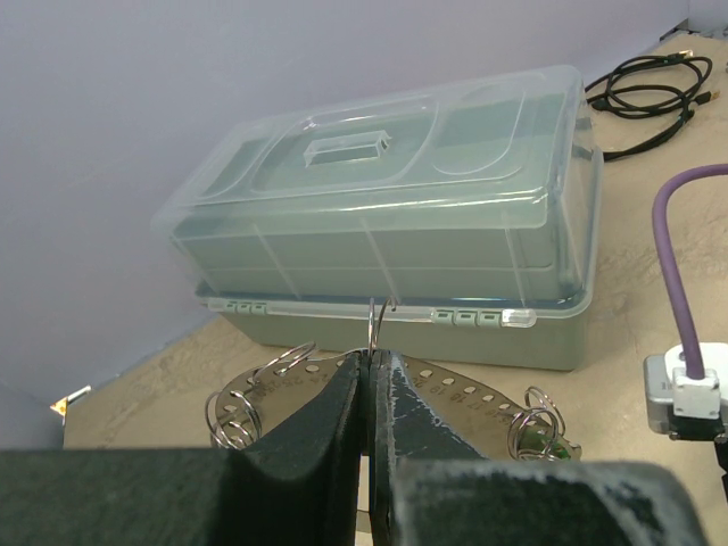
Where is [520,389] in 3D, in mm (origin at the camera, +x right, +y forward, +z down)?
(149, 453, 111)

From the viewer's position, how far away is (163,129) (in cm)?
59.5

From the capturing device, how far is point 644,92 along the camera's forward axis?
2.228 ft

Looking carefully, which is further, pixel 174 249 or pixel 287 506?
pixel 174 249

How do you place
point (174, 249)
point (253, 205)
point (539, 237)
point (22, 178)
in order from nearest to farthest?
point (539, 237) < point (253, 205) < point (174, 249) < point (22, 178)

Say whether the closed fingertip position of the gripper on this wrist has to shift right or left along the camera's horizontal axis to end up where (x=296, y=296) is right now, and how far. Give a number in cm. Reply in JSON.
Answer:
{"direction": "left", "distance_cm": 6.9}

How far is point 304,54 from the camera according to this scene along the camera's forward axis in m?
0.608

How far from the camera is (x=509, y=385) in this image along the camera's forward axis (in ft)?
1.507

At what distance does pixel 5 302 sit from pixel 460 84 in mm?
600

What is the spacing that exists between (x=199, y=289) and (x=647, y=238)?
0.500 m

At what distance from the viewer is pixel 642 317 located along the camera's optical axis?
1.476 ft

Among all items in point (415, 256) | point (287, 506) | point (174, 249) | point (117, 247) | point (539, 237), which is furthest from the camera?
point (117, 247)

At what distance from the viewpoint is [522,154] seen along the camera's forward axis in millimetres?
341

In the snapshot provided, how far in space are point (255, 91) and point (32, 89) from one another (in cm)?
22.7

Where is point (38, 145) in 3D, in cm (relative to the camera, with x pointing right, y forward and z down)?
(-35.4, 55.9, -13.9)

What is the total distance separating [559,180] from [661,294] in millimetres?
224

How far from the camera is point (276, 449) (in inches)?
3.01

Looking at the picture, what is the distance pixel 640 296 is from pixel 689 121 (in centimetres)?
30.7

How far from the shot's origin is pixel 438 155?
383 millimetres

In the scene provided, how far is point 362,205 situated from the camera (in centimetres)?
38.2

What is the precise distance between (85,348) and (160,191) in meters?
0.257

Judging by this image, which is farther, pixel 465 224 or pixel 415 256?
pixel 415 256

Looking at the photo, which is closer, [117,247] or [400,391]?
[400,391]

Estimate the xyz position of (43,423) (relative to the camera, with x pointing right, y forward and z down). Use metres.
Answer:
(-0.436, 0.696, 0.206)

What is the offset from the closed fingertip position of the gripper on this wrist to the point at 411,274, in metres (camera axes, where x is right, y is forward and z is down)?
(0.036, 0.256, -0.024)

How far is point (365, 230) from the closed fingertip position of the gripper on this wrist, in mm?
248

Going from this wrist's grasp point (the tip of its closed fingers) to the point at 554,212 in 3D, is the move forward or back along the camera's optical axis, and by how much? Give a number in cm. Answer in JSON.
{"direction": "forward", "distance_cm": 17.6}
